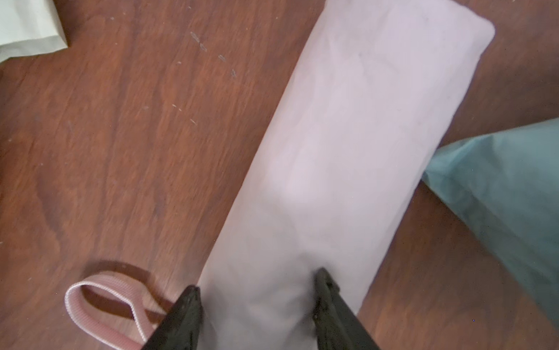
Along the camera's viewing axis, the point at (x=474, y=163) is 4.2 inches out.
The distance of the pink sleeved umbrella at (x=357, y=137) from the point at (x=420, y=222) is about 2.7 inches.
The direct distance between the point at (x=380, y=164) and the point at (x=474, y=163) works out to 1.7 inches.
The z-distance from the camera to the point at (x=407, y=4) is 3.8 inches.
Between the point at (x=420, y=222) and the point at (x=380, y=164), the nearer to the camera turns out to be the point at (x=380, y=164).
